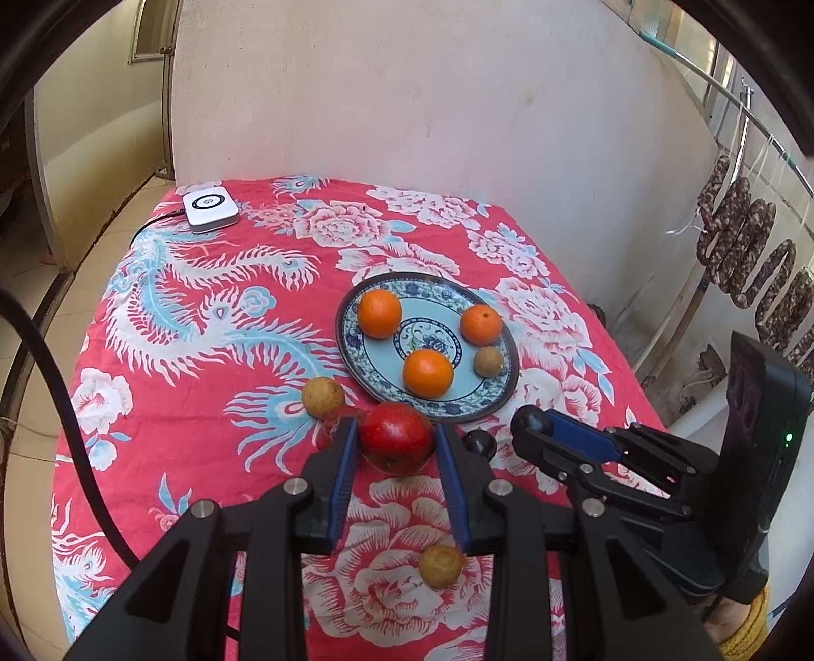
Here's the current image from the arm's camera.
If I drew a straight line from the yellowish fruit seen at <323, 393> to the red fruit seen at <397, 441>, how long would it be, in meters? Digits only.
0.076
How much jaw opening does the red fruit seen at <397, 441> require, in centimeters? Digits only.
2.9
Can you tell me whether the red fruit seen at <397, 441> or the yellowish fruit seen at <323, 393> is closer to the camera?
red fruit
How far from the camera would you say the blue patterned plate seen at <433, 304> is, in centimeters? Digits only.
27.8
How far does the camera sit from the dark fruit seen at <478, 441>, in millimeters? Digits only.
178
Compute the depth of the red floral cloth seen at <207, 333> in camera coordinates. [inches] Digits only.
8.1
